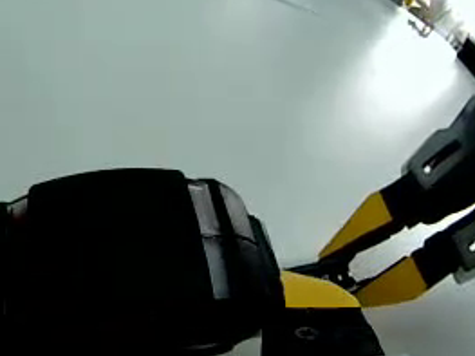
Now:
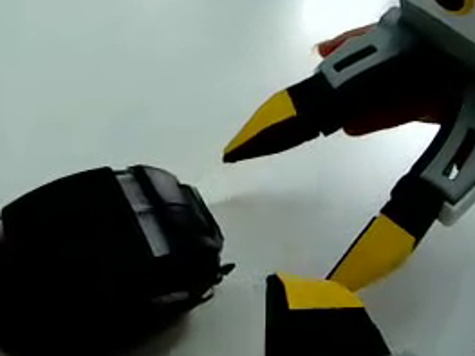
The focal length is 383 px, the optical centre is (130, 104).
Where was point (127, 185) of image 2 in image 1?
[197, 199]
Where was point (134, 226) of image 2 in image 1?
[198, 252]
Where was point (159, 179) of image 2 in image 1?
[231, 203]
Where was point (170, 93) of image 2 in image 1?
[236, 117]
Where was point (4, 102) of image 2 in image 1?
[62, 74]
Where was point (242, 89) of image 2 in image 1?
[307, 135]
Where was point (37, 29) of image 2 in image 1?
[115, 13]
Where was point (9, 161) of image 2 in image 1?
[51, 137]
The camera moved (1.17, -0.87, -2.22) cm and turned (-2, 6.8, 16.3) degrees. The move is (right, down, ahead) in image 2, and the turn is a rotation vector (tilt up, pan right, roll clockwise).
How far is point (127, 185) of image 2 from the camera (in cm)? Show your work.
In image 1: (197, 199)
Lens distortion: small
With the camera's turn undone = (197, 199) rotated by (2, -6.8, -16.3) degrees = (173, 168)
Disparity in x = 173 − 127 = 46 px
Pixels from centre = 173 − 130 = 43 px
Depth = (focal length × move right − pixels from centre × move ahead) ÷ disparity = (383 × 1.17 − 43 × (-2.22)) ÷ 46 = (448.11 − (-95.46)) ÷ 46 = 543.57 ÷ 46 = 11.8 cm
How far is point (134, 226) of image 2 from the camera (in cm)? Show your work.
In image 1: (198, 252)
Lens distortion: too large to triangulate
Estimated depth ≈ 10.1 cm
